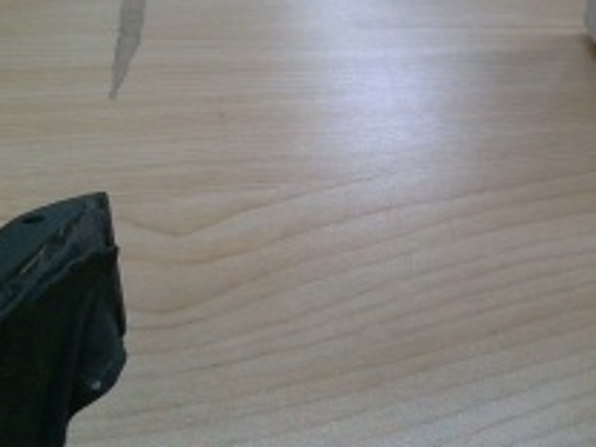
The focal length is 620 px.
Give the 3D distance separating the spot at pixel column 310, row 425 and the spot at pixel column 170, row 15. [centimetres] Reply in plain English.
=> distance from the spot at pixel column 310, row 425 to the spot at pixel column 170, row 15 is roughly 18.5 cm
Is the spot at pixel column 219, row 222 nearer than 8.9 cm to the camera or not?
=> no
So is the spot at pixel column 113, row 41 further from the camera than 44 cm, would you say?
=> no
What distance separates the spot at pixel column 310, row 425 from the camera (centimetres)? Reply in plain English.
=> From the viewpoint of this photo, the spot at pixel column 310, row 425 is 13.0 cm away.
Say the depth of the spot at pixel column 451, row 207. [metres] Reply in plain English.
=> The camera sees the spot at pixel column 451, row 207 at a depth of 0.176 m.
